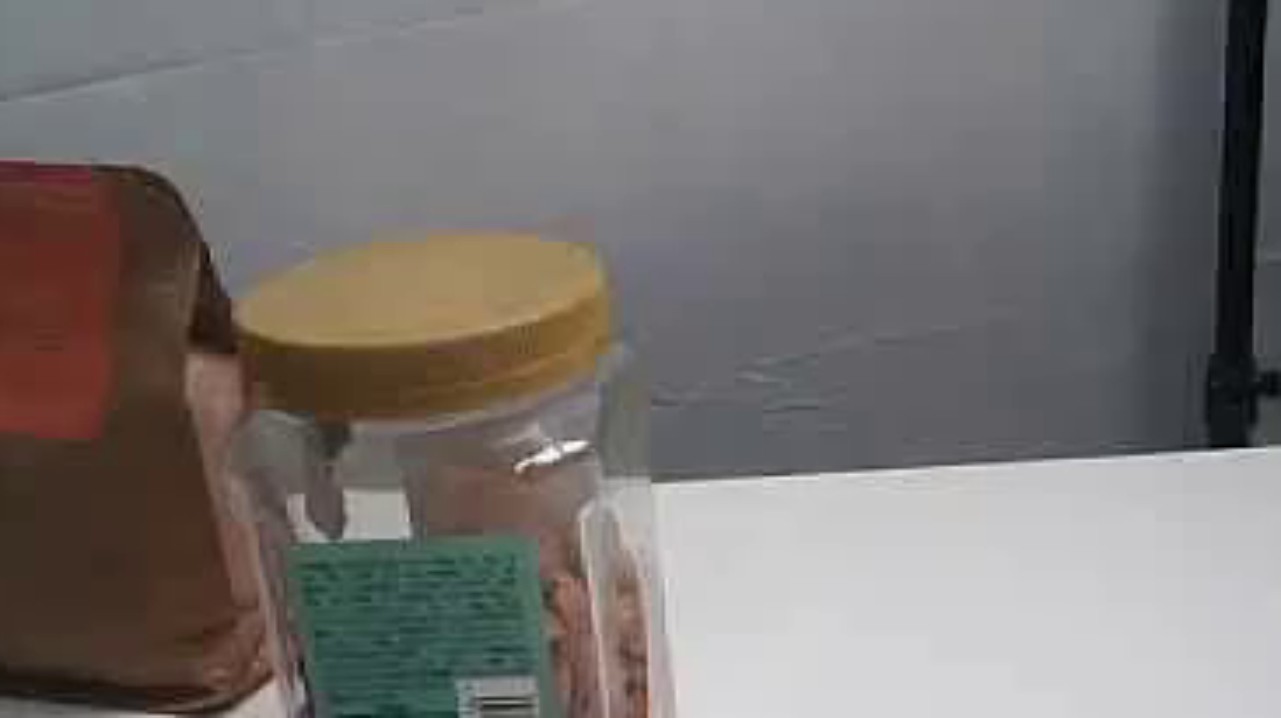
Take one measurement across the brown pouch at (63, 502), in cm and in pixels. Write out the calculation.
True span ≈ 18.6 cm
Edge pixels: (33, 161), (82, 702)
Apparent span = sqrt((82 - 33)^2 + (702 - 161)^2) = 543 px
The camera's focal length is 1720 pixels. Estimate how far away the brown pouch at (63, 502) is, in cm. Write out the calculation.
Depth = focal length * true span / apparent span = 1720 * 18.6 / 543 = 58.9 cm
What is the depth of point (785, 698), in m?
0.56
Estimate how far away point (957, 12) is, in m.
0.90
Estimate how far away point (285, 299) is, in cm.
44.6
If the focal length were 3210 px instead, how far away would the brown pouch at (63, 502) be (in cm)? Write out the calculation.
Depth = focal length * true span / apparent span = 3210 * 18.6 / 543 = 110.0 cm
